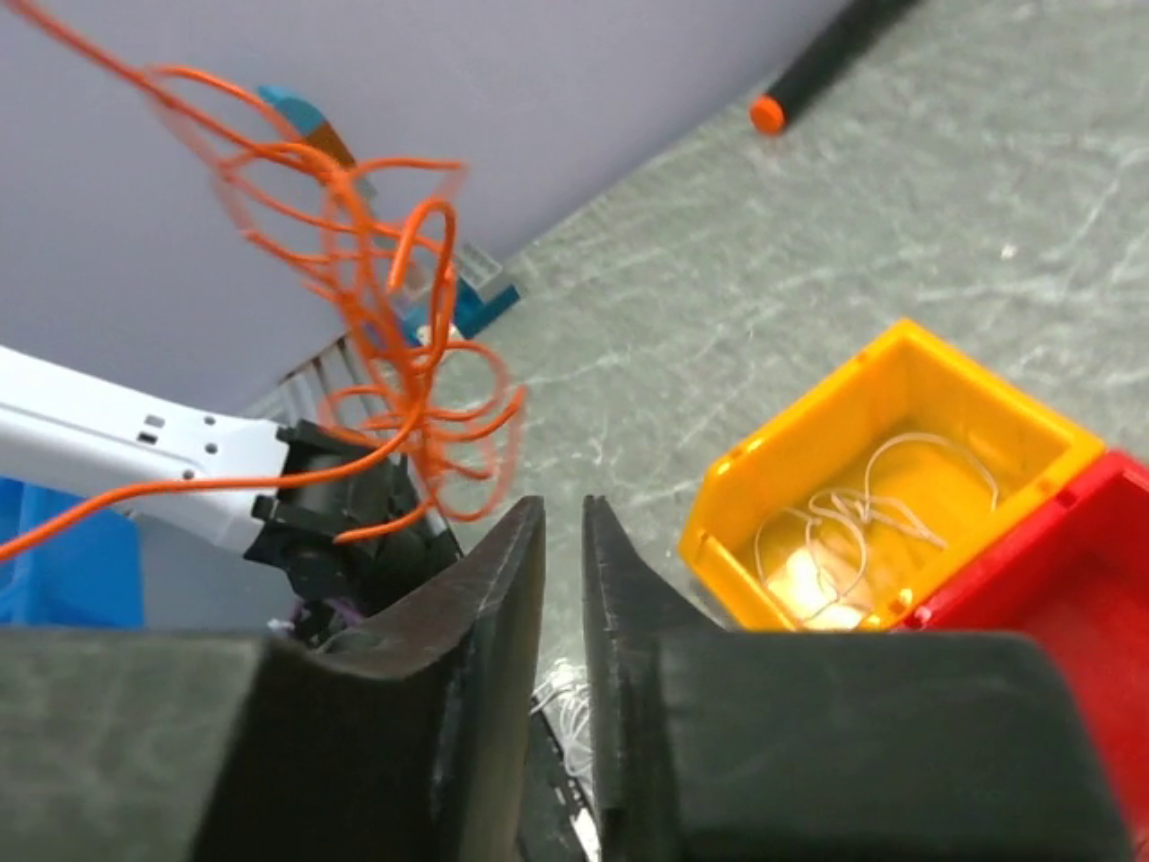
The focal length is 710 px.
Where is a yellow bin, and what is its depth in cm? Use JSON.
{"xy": [787, 539], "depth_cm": 42.7}
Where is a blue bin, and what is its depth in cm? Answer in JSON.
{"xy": [78, 579], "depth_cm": 53.7}
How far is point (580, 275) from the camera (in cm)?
63.6
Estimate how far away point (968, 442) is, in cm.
39.8
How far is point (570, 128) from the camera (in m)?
0.670
